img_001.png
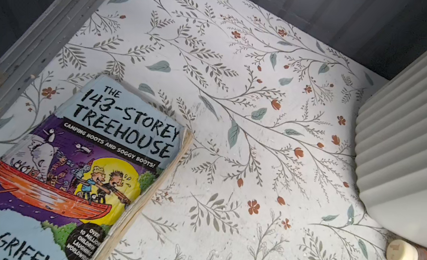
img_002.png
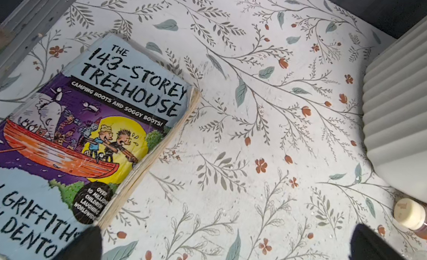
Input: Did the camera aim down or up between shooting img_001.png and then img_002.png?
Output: Down
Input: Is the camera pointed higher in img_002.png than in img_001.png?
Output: No
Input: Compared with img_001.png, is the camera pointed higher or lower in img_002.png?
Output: Lower
